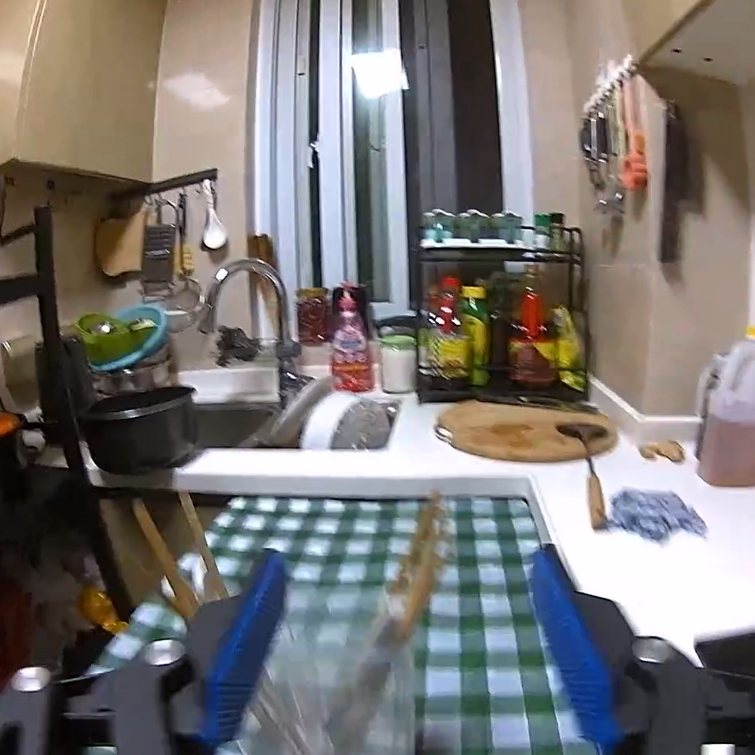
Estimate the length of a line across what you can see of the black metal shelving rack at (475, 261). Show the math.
Actual span ≈ 40.6 cm
Opposite edges: (416, 319), (587, 312)
Apparent span = √((587 − 416)² + (319 − 312)²) = 171 px
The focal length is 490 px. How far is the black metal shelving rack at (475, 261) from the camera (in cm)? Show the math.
Depth = focal length × actual span ÷ apparent span = 490 × 40.6 ÷ 171 = 116.3 cm
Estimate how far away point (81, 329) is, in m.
1.04
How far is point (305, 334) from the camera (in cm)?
127.5
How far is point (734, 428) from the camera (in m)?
0.61
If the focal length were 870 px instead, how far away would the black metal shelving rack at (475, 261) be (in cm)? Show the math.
Depth = focal length × actual span ÷ apparent span = 870 × 40.6 ÷ 171 = 206.6 cm
